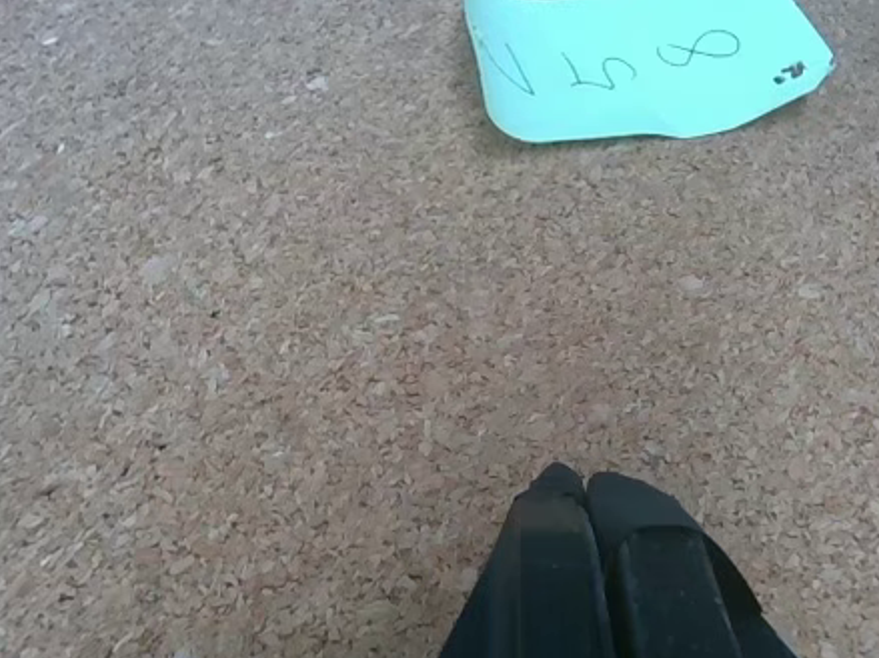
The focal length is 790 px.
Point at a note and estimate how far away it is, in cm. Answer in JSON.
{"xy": [639, 49], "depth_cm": 16.1}
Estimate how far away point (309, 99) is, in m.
0.151
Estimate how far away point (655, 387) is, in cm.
11.7
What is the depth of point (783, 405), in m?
0.115
